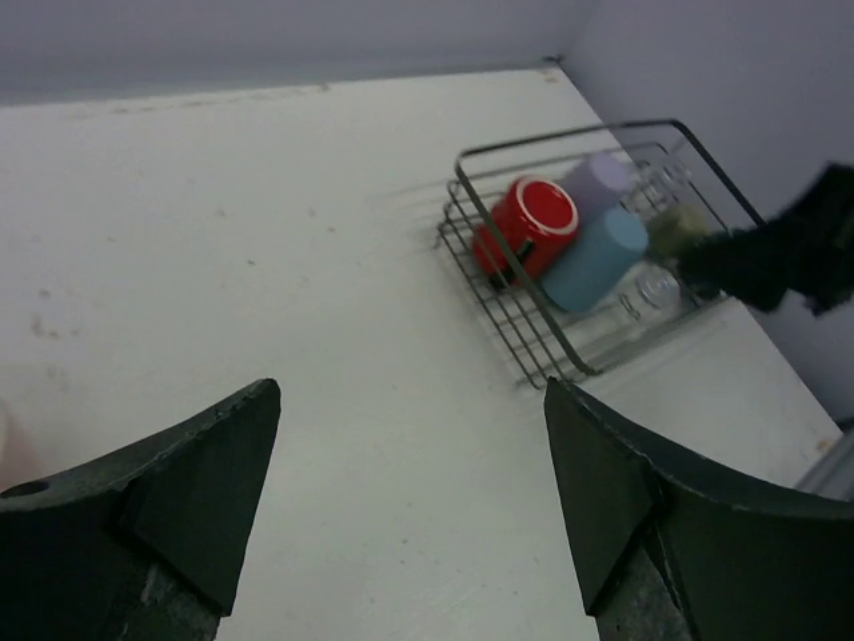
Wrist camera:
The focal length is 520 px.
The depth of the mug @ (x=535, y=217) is 51 cm.
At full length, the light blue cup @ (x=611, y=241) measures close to 12 cm.
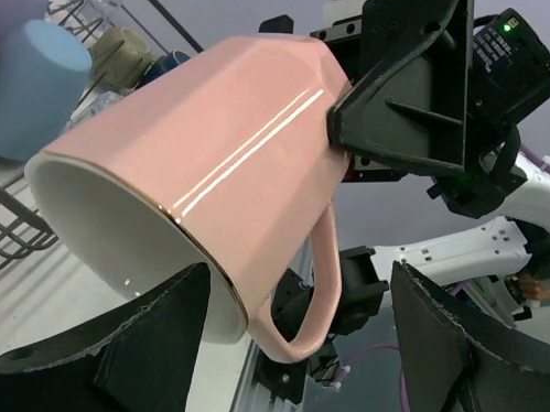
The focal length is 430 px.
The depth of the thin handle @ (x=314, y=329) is 18 cm.
